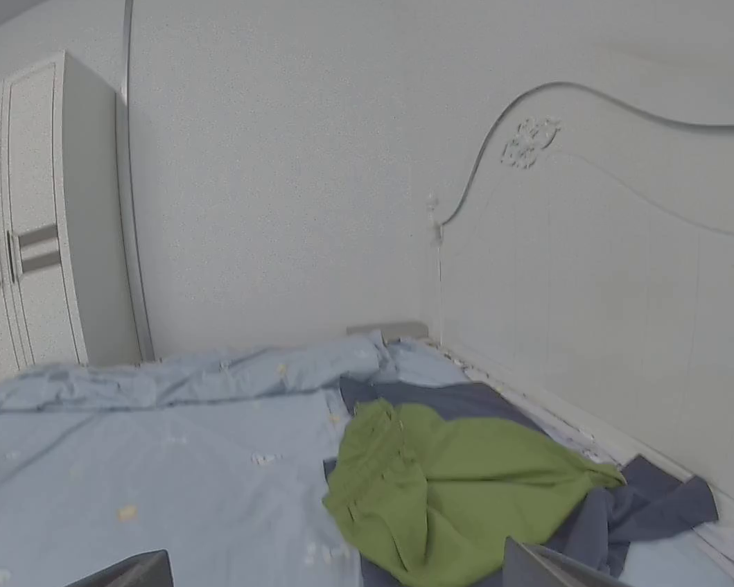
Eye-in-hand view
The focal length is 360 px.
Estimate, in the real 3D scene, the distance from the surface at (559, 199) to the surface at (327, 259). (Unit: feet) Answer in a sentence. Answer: From the surface at (559, 199) to the surface at (327, 259) it is 4.7 feet.
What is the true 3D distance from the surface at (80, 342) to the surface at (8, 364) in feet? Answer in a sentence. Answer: The surface at (80, 342) and the surface at (8, 364) sit about 1.6 feet from each other.
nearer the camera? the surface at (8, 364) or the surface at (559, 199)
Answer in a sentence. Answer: Of the surface at (8, 364) and the surface at (559, 199), the shallower in depth is the surface at (559, 199).
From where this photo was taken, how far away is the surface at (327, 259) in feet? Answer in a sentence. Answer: The depth of the surface at (327, 259) is 6.4 feet.
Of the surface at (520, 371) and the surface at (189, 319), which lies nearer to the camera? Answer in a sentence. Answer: From the camera's viewpoint, the closer of the surface at (520, 371) and the surface at (189, 319) is the surface at (520, 371).
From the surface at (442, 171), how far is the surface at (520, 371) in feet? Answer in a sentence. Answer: The distance from the surface at (442, 171) to the surface at (520, 371) is 2.6 feet.
